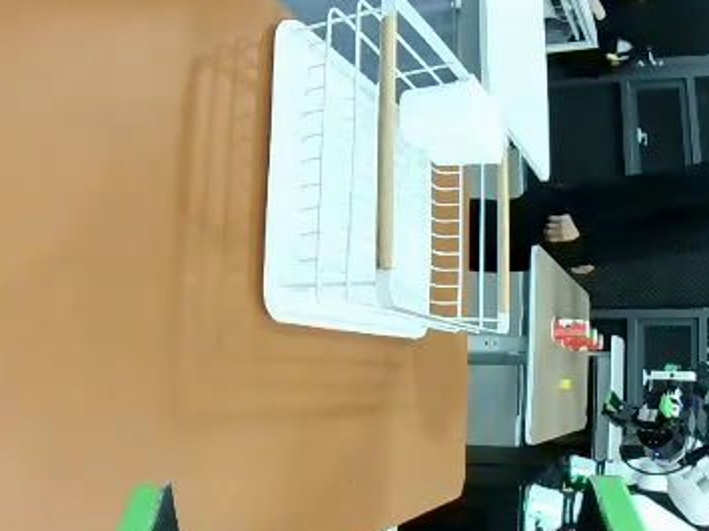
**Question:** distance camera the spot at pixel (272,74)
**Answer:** 73.1 centimeters

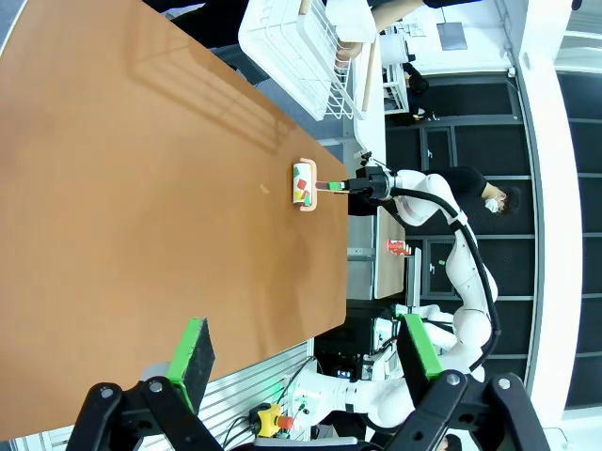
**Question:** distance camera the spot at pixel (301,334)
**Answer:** 91.3 centimeters

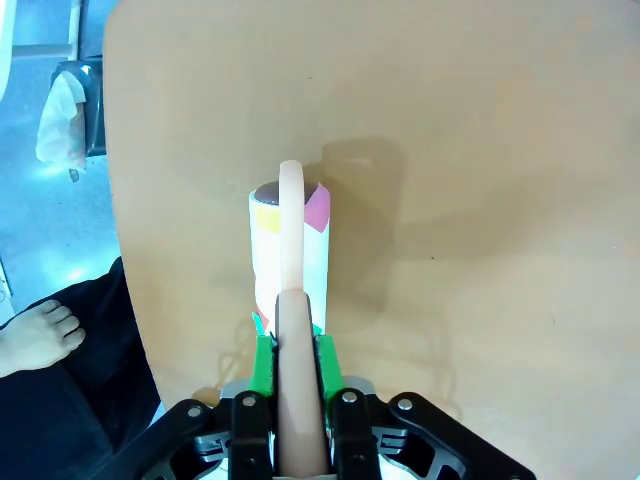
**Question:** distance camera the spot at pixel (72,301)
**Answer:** 44.4 centimeters

